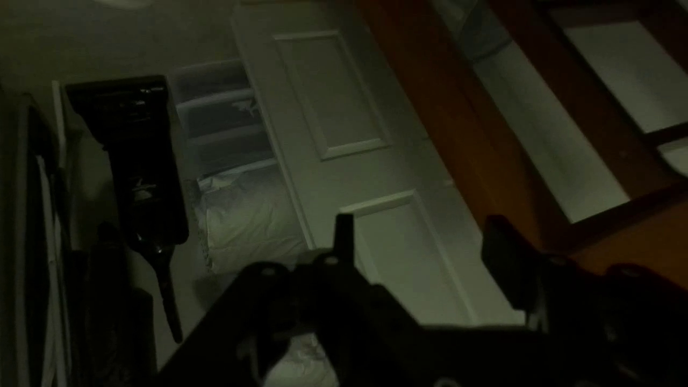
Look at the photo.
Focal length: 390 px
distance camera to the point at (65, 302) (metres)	1.353
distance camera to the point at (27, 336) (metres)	1.272
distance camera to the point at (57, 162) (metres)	1.589
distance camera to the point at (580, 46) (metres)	0.679
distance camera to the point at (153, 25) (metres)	1.672
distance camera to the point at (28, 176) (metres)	1.422
